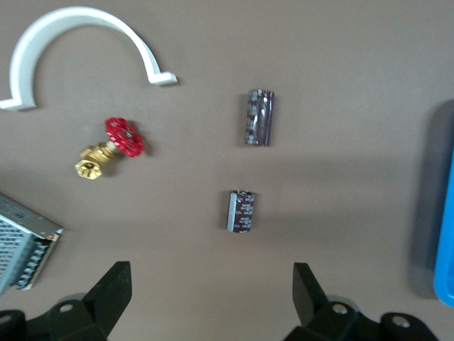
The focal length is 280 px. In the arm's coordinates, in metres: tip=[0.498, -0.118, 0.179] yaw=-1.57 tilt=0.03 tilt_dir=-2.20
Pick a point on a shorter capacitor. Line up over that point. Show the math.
Shorter capacitor: at (241, 211)
Where the gripper would land: (218, 207)
Offset right in the image ≈ 0.028 m
Offset up in the image ≈ 0.002 m
Image right, in the arm's axes = (cos(yaw), sin(yaw)) = (cos(-1.57), sin(-1.57)) = (0.001, -1.000)
Image up, in the arm's axes = (-sin(yaw), cos(yaw)) = (1.000, 0.001)
Move = offset right × image right + offset up × image up = 0.028 × (0.001, -1.000) + 0.002 × (1.000, 0.001) = (0.002, -0.028) m
Target = tip + move = (0.498, -0.118) + (0.002, -0.028) = (0.500, -0.146) m
Length of the move = √(0.002² + (-0.028)²) = 0.028 m
Lined up before the move (within 0.02 m)? 0.028 ≥ 0.02, so no
